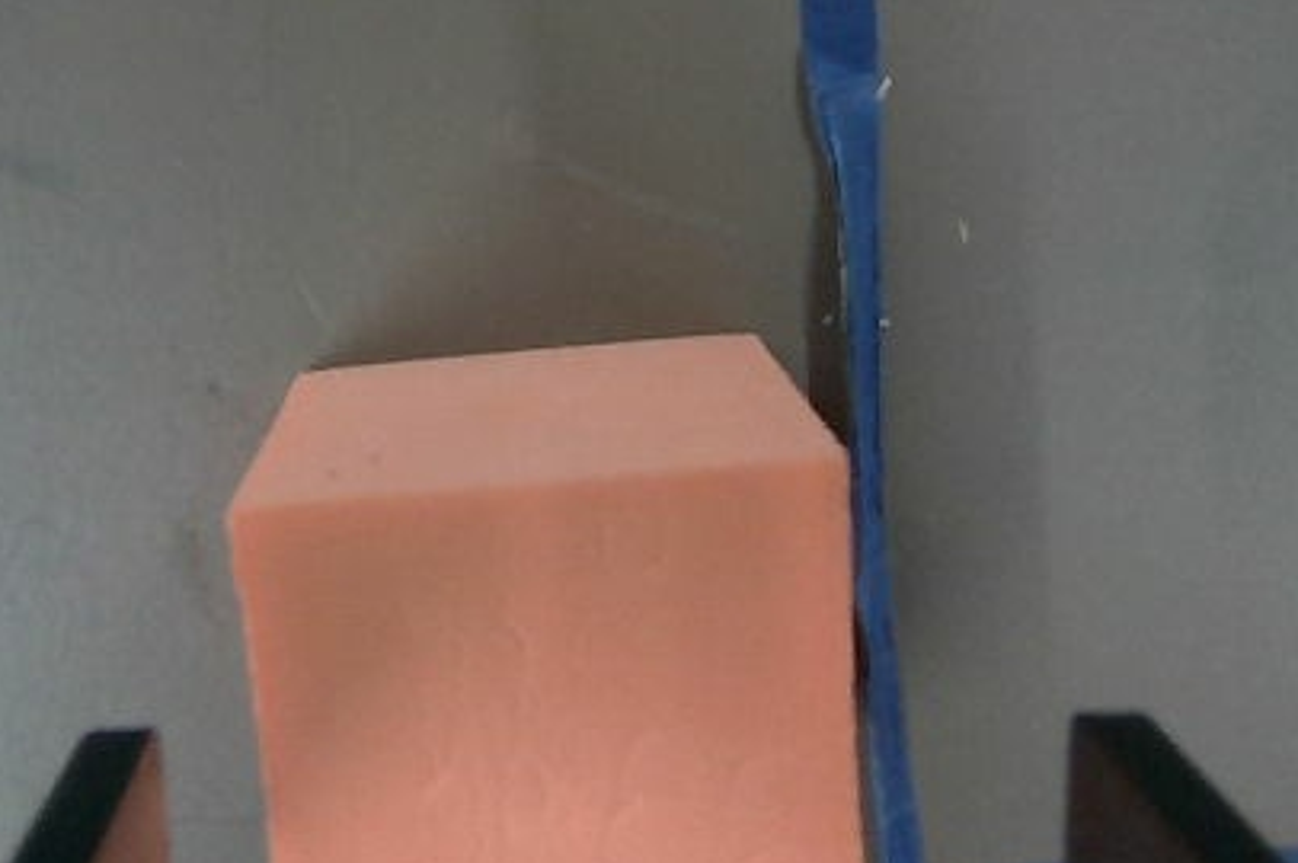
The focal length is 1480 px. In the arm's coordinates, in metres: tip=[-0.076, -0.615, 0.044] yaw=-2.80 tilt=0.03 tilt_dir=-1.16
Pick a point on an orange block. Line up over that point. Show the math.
Orange block: at (541, 576)
Going straight down, the gripper lands at: (606, 756)
Offset right in the picture ≈ -0.006 m
Offset up in the picture ≈ 0.024 m
Picture right, in the arm's axes = (cos(yaw), sin(yaw)) = (cos(-2.80), sin(-2.80)) = (-0.942, -0.335)
Picture up, in the arm's axes = (-sin(yaw), cos(yaw)) = (0.335, -0.942)
Move = offset right · picture right + offset up · picture up = -0.006 · (-0.942, -0.335) + 0.024 · (0.335, -0.942) = (0.014, -0.021) m
New position = tip + move = (-0.076, -0.615) + (0.014, -0.021) = (-0.062, -0.636) m
Distance to move = √(0.014² + (-0.021)²) = 0.025 m
Lined up already (within 0.02 m)? 0.025 ≥ 0.02, so no
